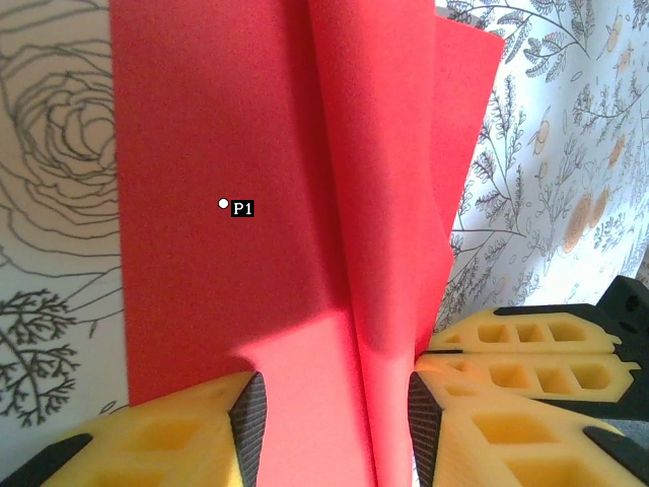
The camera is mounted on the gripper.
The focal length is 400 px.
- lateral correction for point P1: left
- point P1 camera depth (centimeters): 7
